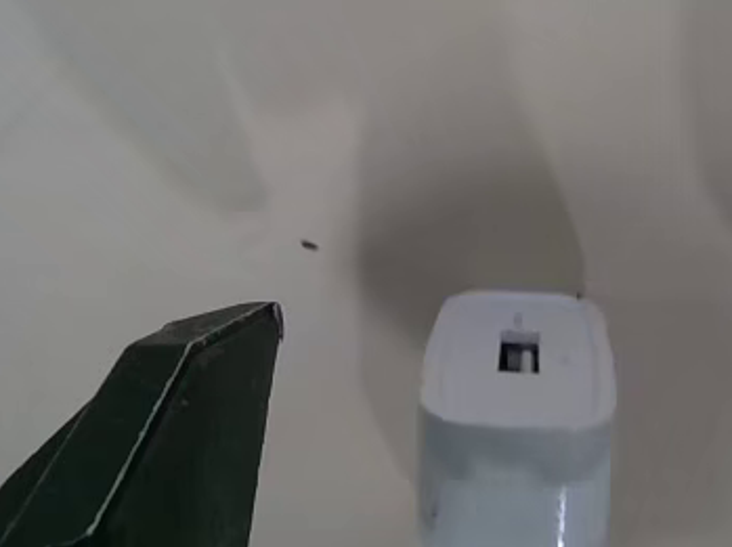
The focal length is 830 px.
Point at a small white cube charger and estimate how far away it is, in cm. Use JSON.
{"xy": [519, 489], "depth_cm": 9.7}
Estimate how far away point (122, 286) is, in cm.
13.2
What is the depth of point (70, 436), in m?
0.066
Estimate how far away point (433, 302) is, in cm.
12.8
